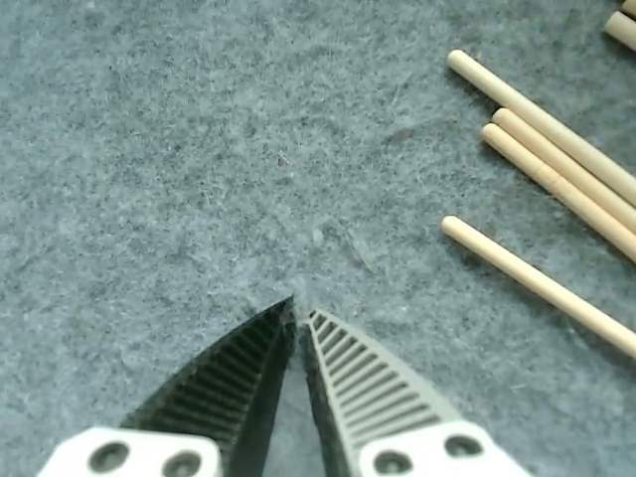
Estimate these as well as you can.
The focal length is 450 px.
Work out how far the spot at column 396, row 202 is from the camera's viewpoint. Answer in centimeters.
Maybe 14.3 centimeters.

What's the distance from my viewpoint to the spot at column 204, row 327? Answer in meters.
I'd say 0.150 meters.

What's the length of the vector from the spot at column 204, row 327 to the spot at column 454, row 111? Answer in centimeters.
Best guess: 10.8 centimeters.

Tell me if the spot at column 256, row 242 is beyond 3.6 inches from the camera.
Yes

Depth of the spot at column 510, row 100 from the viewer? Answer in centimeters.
The camera is 13.7 centimeters from the spot at column 510, row 100.

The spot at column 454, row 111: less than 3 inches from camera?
No

